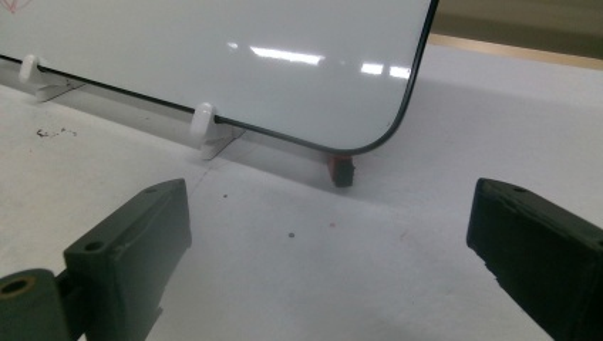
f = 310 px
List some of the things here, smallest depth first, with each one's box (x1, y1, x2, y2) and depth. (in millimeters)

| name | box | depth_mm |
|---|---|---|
| whiteboard | [0, 0, 437, 153] | 166 |
| white plastic hook | [191, 102, 242, 161] | 190 |
| white plastic hook | [18, 55, 84, 102] | 249 |

